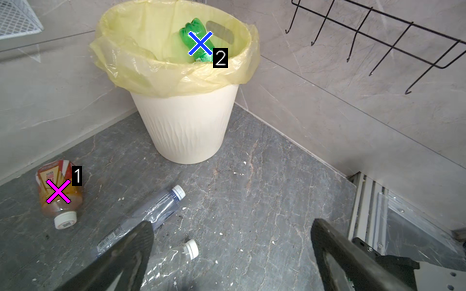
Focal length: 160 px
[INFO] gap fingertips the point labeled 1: 42 centimetres
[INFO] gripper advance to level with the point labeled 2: 39 centimetres
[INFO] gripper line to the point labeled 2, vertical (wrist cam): Up by 10 centimetres
